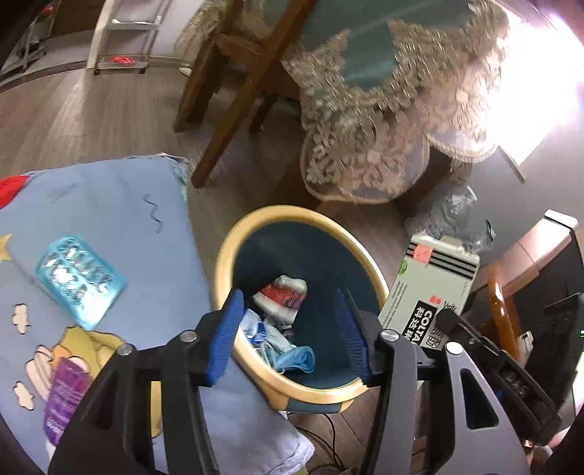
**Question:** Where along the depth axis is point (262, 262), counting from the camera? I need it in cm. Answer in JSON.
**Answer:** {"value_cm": 36.6}

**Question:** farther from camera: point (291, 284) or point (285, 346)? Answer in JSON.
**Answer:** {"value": "point (291, 284)"}

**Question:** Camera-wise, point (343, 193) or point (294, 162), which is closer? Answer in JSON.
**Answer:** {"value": "point (343, 193)"}

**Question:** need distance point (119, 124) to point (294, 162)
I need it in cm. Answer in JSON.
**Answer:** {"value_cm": 71.0}

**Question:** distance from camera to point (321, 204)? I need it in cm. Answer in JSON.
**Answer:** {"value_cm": 36.5}

